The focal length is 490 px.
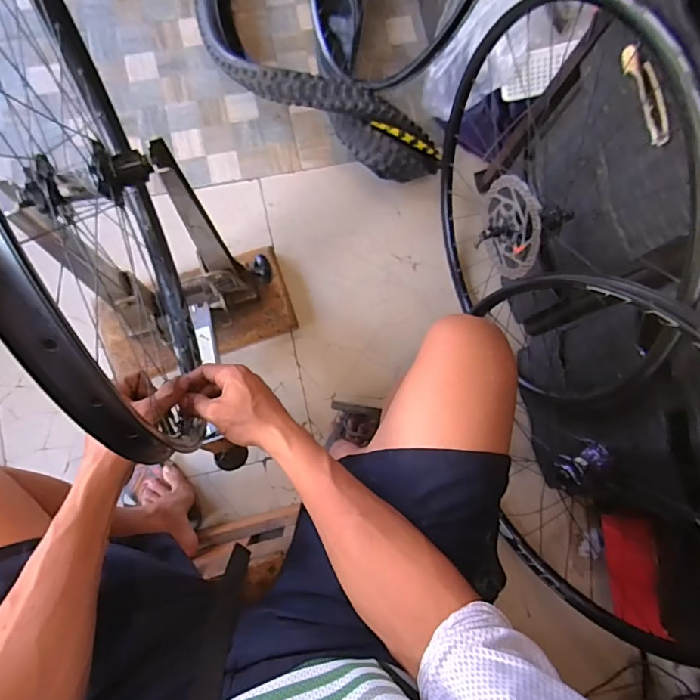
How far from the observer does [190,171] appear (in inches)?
41.29

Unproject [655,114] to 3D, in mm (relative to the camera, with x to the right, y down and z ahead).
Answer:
(340, -261, 566)

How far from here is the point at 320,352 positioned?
1.03m

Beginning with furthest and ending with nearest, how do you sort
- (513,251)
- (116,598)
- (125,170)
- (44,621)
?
(513,251) → (125,170) → (116,598) → (44,621)

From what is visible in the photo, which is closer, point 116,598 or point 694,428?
point 116,598

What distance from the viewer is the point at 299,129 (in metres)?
1.10

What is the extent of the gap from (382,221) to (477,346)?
653mm

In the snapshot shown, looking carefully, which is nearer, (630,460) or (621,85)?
(621,85)

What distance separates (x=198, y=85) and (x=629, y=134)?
89.9 centimetres

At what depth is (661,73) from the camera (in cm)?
54.7

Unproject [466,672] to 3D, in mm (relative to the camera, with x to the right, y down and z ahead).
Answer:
(76, 211, 307)

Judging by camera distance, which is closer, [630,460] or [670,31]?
[670,31]

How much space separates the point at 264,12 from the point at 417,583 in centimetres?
123.3

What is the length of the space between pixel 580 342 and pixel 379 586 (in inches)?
22.85

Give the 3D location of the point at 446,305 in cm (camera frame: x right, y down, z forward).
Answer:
(20.6, -9.4, 105.7)

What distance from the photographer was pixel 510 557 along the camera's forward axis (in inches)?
38.76

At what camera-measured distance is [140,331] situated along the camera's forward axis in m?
0.91

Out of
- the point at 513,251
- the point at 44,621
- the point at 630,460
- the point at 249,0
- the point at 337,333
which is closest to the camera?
the point at 44,621

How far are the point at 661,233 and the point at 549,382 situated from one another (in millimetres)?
346

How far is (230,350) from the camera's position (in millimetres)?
962

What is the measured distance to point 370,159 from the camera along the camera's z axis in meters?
1.02

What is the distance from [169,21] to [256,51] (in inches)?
7.79

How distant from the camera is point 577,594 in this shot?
0.82 m
